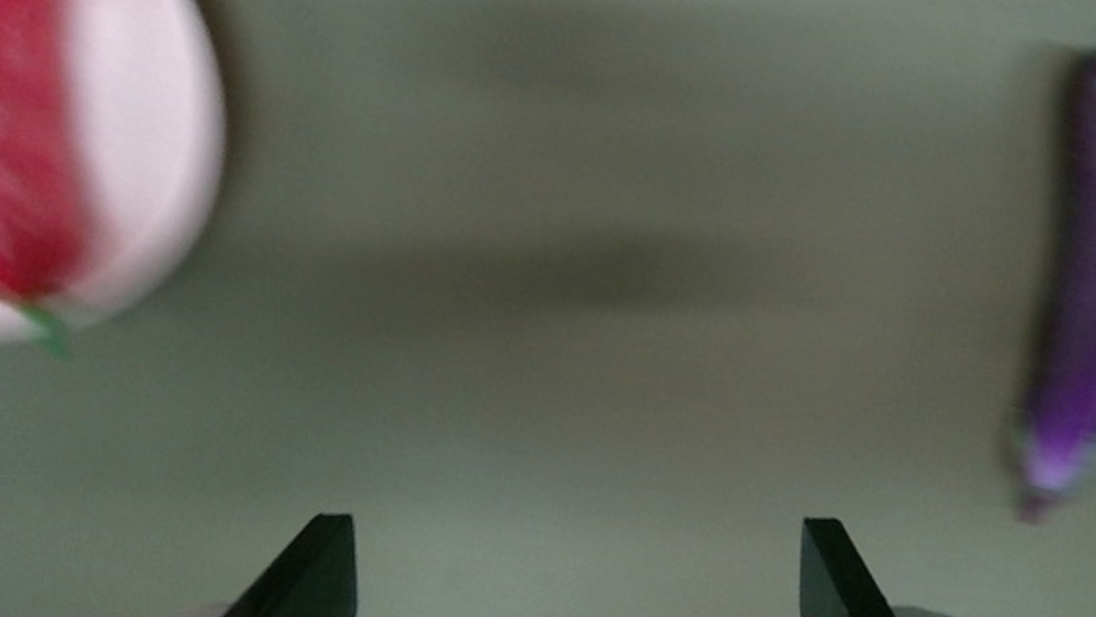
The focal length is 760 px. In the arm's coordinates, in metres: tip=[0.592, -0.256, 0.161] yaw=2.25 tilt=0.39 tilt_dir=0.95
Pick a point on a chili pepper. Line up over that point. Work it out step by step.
Chili pepper: pixel (36, 162)
Spot straight below the gripper: (556, 220)
Offset right in the image ≈ -0.180 m
Offset up in the image ≈ 0.043 m
Image right, in the arm's axes = (cos(yaw), sin(yaw)) = (cos(2.25), sin(2.25)) = (-0.628, 0.778)
Image up, in the arm's axes = (-sin(yaw), cos(yaw)) = (-0.778, -0.628)
Move = offset right × image right + offset up × image up = -0.180 × (-0.628, 0.778) + 0.043 × (-0.778, -0.628) = (0.080, -0.167) m
New position = tip + move = (0.592, -0.256) + (0.080, -0.167) = (0.672, -0.423) m
Distance to move = √(0.080² + (-0.167)²) = 0.185 m
Lined up already (within 0.02 m)? 0.185 ≥ 0.02, so no
